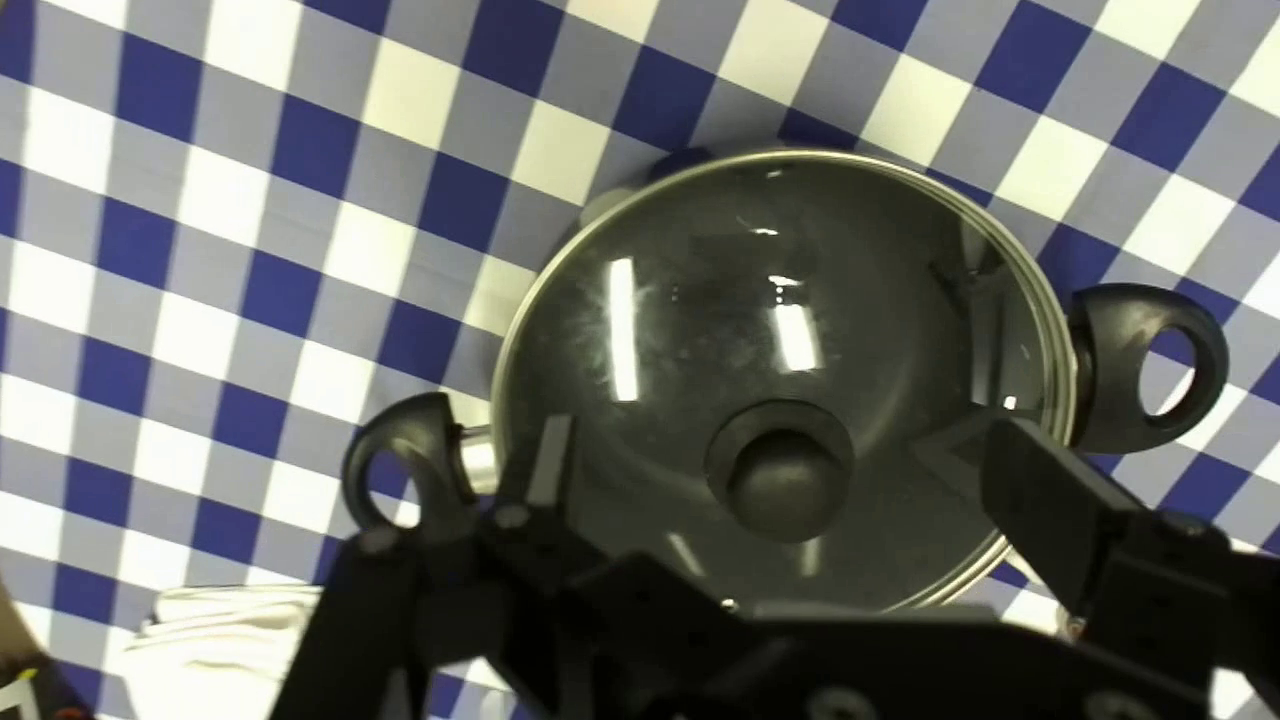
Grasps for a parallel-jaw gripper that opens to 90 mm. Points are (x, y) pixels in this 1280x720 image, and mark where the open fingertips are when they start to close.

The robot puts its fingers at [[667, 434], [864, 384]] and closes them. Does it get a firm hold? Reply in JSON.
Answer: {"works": false, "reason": "slips"}

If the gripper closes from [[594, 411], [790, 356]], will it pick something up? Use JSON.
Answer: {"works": false, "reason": "misses"}

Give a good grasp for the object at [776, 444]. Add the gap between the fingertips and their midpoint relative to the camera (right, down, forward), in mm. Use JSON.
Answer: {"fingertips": [[679, 472], [873, 427]], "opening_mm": 82, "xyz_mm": [54, 36, 304]}

